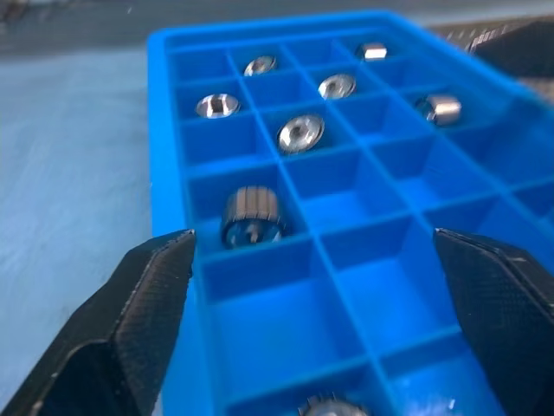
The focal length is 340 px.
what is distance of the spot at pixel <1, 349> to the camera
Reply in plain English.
Depth: 15.7 centimeters.
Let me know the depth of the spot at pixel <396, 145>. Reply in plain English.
It's about 21.3 centimeters away.
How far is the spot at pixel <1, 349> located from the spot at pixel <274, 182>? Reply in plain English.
Roughly 15.9 centimeters.
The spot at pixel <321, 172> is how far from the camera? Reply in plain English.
21.1 centimeters from the camera.
